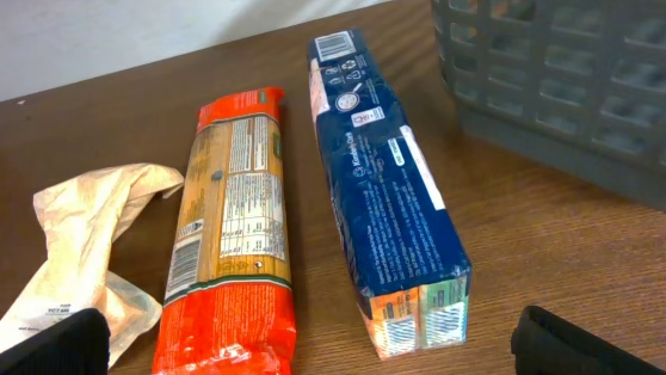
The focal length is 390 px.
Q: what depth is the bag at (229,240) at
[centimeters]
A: 26.4cm
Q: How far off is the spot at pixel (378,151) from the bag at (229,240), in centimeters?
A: 11.8cm
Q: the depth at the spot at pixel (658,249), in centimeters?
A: 23.3cm
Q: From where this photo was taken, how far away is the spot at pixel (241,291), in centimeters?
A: 23.5cm
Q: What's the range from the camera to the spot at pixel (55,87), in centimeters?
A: 60.0cm
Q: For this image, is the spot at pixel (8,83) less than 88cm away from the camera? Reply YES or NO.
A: YES
